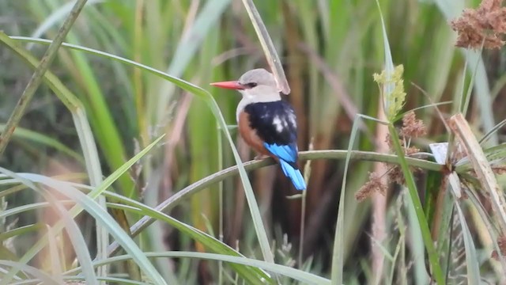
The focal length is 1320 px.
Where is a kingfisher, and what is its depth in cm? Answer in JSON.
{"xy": [266, 120], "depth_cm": 159.4}
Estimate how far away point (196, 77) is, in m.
1.750
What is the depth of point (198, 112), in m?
1.762
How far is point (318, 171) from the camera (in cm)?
180.0
